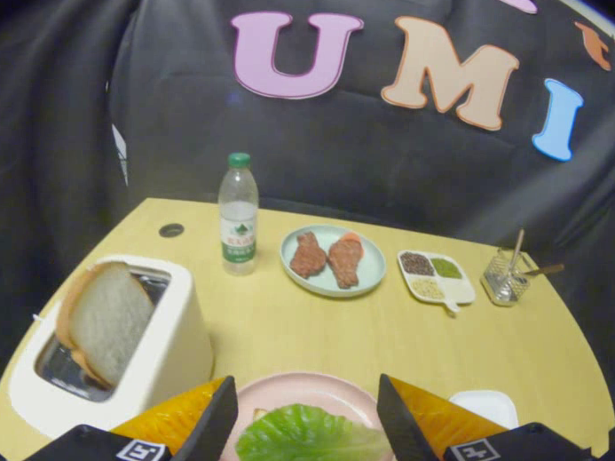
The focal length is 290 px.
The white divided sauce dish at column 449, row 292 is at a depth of 53 cm.
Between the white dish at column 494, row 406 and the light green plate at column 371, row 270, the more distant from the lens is the light green plate.
